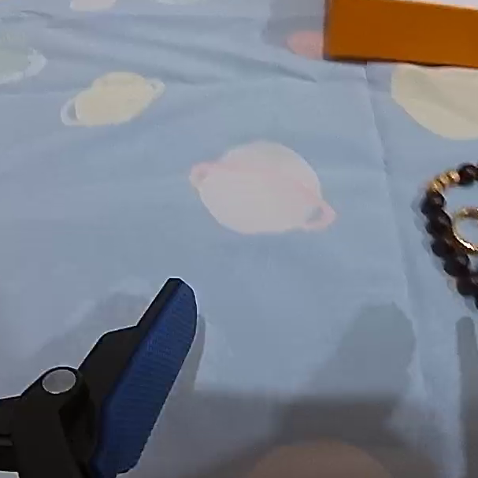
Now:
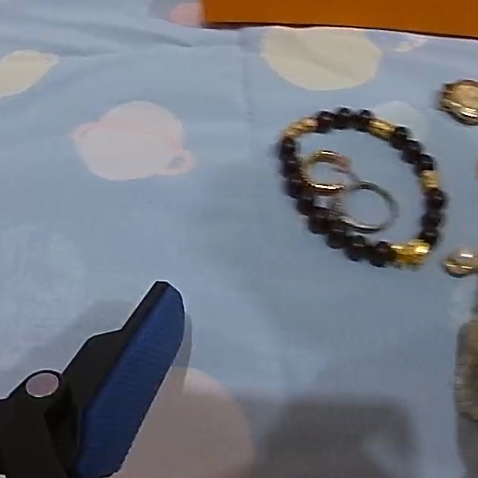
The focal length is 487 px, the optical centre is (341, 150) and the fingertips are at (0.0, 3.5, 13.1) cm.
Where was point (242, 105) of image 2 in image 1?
[378, 152]
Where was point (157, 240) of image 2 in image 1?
[299, 303]
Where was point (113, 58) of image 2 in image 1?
[227, 89]
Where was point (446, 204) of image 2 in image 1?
out of view
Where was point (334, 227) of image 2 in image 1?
out of view
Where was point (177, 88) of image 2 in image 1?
[305, 129]
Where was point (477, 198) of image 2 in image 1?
out of view
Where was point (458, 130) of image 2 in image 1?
out of view
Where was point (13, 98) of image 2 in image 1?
[114, 126]
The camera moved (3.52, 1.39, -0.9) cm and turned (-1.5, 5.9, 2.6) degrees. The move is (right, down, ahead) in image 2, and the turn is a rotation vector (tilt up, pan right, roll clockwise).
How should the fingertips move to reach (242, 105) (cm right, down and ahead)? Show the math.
Match in image 1: (378, 152)
Lens distortion: small
Corrected for the turn = (378, 152) rotated by (1.5, -5.9, -2.6) degrees = (328, 139)
Shift in x = 328 - 242 = 86 px
Pixels from centre = 328 - 341 = -13 px
Depth = (focal length * move right - pixels from centre * move ahead) / shift = (487 * 3.52 - (-13) * (-0.9)) / 86 = (1714.24 - 11.7) / 86 = 1702.54 / 86 = 19.8 cm
Right of the camera = (x - centre x) * depth / focal length = (242 - 341) * 19.8 / 487 = -4.0 cm
Down from the camera = (y - centre y) * depth / focal length = (105 - 150) * 19.8 / 487 = -1.8 cm
From the fingertips = (right, down, depth) - fingertips = (-4.0, -1.8, 19.8) - (0.0, 3.5, 13.1) = (-4.0, -5.3, 6.7) cm
If I closed now, would that point be between the fingertips? no
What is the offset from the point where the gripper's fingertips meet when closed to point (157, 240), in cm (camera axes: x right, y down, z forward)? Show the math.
Match in image 1: (299, 303)
Lens distortion: too large to triangulate
Depth by eye ~ 15.1 cm
Right of the camera ~ -6.1 cm
Down from the camera ~ 3.0 cm
From the fingertips = (right, down, depth) - fingertips = (-6.1, 3.0, 15.1) - (0.0, 3.5, 13.1) = (-6.1, -0.5, 2.0) cm
If I closed now, would that point be between the fingertips? no
